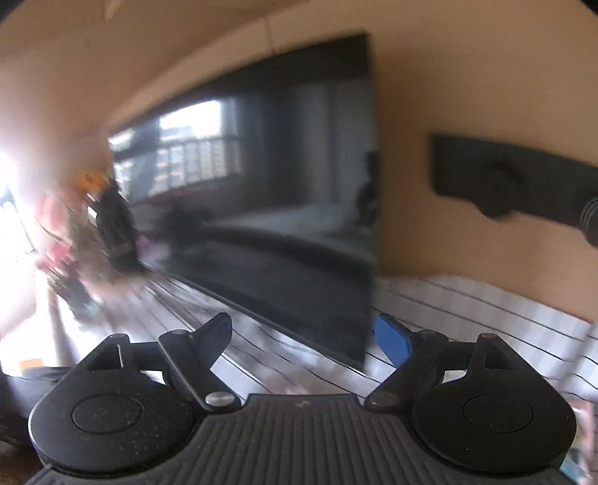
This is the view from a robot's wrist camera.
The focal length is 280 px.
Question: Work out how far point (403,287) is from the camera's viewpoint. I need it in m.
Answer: I'd say 0.438 m.

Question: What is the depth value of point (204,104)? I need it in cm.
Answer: 34.6 cm or so.

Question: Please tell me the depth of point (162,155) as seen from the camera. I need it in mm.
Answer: The depth is 467 mm.

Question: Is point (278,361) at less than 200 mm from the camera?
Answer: No.

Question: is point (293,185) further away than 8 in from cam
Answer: Yes.

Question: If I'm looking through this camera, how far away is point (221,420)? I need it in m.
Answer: Roughly 0.048 m from the viewpoint.

